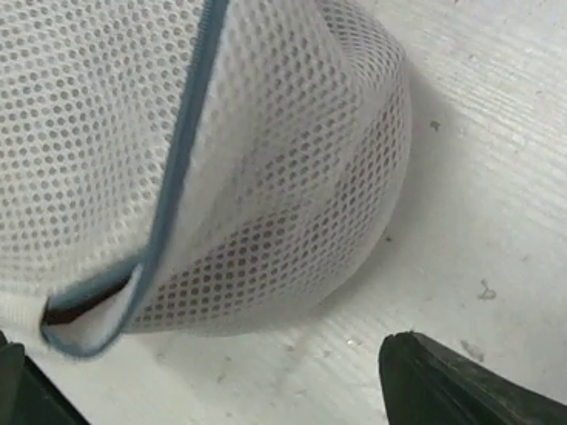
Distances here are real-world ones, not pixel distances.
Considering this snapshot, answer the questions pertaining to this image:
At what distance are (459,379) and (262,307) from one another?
13.1 centimetres

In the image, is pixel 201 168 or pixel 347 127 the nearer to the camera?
pixel 201 168

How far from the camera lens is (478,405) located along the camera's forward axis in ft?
0.325

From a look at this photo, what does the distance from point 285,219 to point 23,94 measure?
96 millimetres

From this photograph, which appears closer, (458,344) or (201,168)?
(201,168)

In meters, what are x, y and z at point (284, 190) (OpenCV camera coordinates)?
(0.000, -0.007, 0.205)

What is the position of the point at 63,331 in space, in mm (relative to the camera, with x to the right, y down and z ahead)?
(-64, 34, 186)

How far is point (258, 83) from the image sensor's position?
179mm

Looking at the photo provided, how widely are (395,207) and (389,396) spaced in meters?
0.152

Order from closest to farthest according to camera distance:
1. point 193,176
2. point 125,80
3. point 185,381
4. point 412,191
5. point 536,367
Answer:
point 193,176 → point 125,80 → point 536,367 → point 412,191 → point 185,381

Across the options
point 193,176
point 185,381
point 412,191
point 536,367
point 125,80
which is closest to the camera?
point 193,176

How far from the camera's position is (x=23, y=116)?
21.5cm

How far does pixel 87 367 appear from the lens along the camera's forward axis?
35.2 centimetres

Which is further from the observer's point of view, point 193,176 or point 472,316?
point 472,316

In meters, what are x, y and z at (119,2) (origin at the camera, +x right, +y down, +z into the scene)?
(-0.050, -0.064, 0.203)

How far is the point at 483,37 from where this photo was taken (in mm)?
281

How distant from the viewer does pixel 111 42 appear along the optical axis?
0.676 feet

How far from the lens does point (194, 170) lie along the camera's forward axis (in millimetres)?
171

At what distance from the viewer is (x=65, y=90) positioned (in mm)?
214

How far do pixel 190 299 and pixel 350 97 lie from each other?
8.0 centimetres

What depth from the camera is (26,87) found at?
216 mm

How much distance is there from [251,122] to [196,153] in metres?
0.019

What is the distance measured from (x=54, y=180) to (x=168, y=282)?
0.160ft
